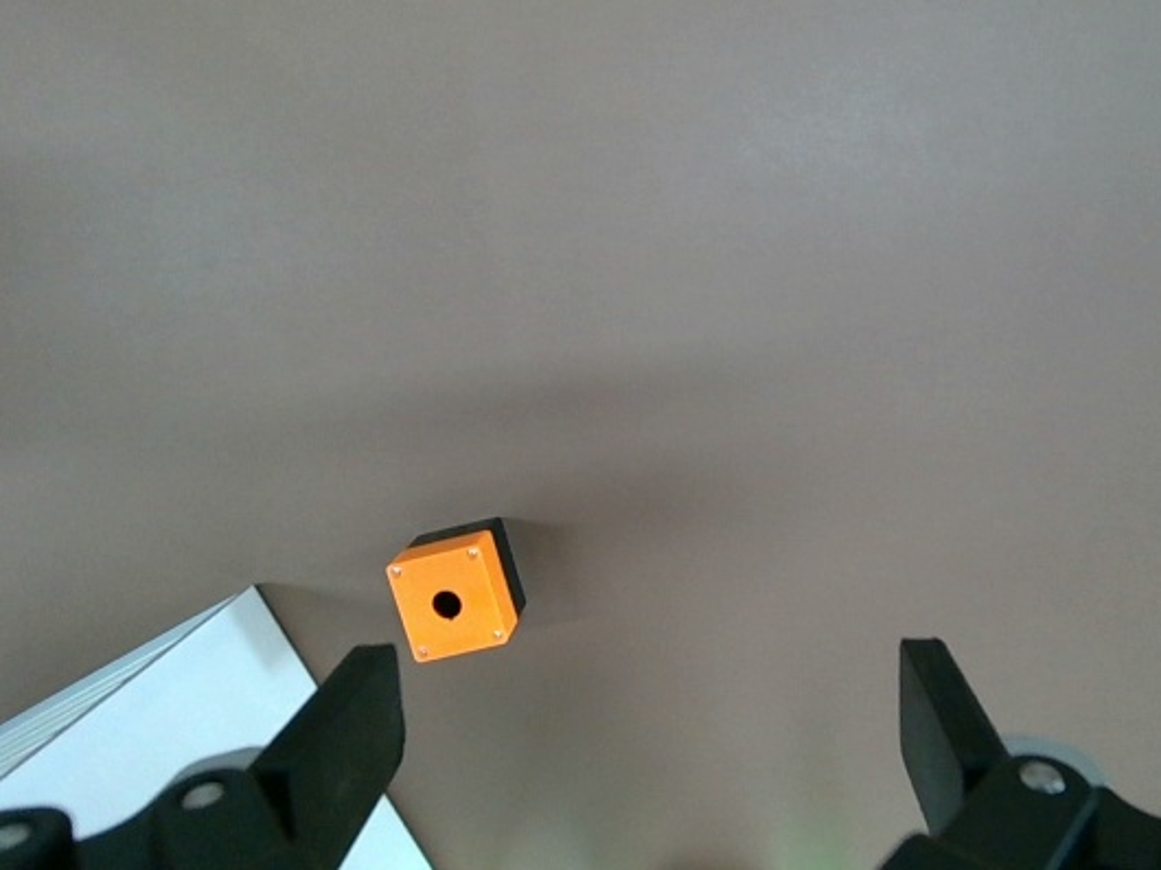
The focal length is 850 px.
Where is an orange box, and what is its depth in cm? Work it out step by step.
Position in the image: (454, 584)
Edges: (398, 607), (518, 574)
Size in the image = sqrt((518 - 398)^2 + (607 - 574)^2) = 124 px
True size ≈ 9.1 cm
Depth = focal length * true size / size in the image = 850 * 9.1 / 124 = 62.4 cm
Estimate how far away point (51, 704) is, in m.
0.645
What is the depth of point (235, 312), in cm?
65.3
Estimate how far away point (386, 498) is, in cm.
67.1
